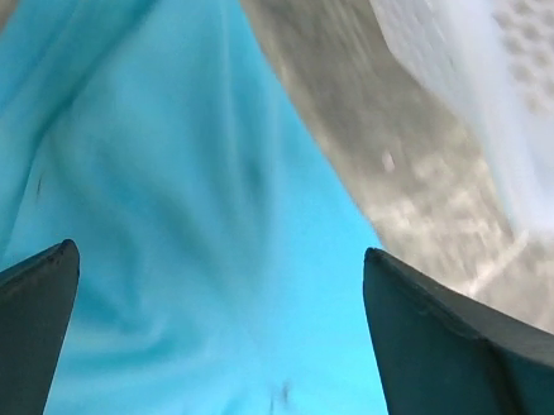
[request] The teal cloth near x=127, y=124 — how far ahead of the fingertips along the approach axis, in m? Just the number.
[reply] 0.068
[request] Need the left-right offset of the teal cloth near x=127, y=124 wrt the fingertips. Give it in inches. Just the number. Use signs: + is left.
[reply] 1.6
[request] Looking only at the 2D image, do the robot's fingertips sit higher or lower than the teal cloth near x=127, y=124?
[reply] lower
